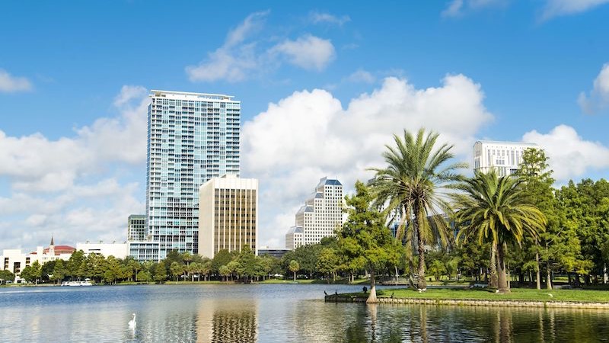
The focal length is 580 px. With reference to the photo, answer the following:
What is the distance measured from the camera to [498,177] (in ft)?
226

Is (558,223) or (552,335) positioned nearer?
(552,335)

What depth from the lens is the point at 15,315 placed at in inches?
2537

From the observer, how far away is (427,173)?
2552 inches

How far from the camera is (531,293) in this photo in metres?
57.8

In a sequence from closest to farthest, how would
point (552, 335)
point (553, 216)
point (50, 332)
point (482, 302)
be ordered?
point (552, 335), point (50, 332), point (482, 302), point (553, 216)

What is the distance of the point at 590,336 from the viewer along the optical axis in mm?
33875

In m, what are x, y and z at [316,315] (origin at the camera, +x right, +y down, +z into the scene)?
(1.04, 12.75, 51.19)

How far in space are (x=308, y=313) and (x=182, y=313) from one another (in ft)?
44.1

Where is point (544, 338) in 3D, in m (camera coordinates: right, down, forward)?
(13.79, 9.59, 33.25)

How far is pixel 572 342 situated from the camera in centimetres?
3177

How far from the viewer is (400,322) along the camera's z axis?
4256cm

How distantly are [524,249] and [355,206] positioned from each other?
24217 millimetres

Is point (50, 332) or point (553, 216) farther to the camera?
point (553, 216)

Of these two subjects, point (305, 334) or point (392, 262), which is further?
point (392, 262)

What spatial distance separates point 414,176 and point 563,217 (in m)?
21.3

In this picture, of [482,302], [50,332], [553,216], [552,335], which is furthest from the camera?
[553,216]

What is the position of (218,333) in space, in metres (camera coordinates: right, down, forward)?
(-5.94, 11.13, 39.84)

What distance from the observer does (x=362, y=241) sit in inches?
2470

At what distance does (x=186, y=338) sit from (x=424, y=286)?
116ft

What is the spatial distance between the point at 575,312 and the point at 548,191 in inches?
1073

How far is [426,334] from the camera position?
118 ft

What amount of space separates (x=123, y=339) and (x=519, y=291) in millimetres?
43176
